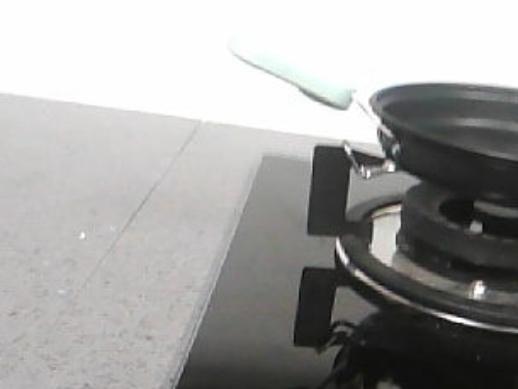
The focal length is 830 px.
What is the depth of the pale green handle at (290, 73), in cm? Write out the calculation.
Real span ≈ 6.3 cm
Edge pixels: (229, 45), (351, 102)
Span in pixels = √((351 − 229)² + (102 − 45)²) = 135 px
Distance = focal length × real span ÷ span in pixels = 830 × 6.3 ÷ 135 = 38.7 cm
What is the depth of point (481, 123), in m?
0.514
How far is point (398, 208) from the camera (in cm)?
51.6
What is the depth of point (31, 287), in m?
0.394
